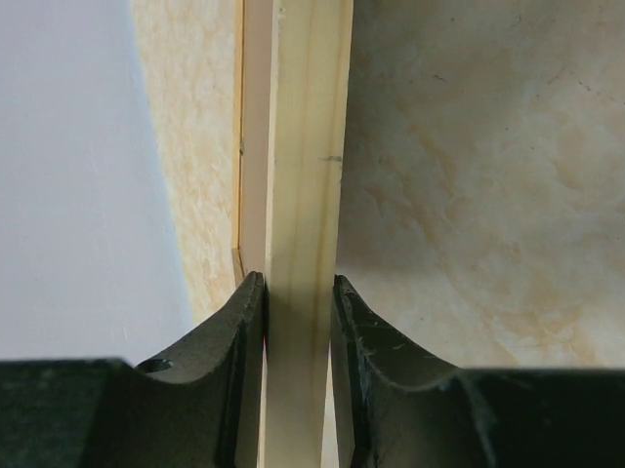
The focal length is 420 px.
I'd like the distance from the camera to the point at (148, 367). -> It's about 7.2 centimeters away.
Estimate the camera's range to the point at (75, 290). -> The depth is 55.7 centimeters.
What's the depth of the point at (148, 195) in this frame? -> Maybe 64.9 centimeters.
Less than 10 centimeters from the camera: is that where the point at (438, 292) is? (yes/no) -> no
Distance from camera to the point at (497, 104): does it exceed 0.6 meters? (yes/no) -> no
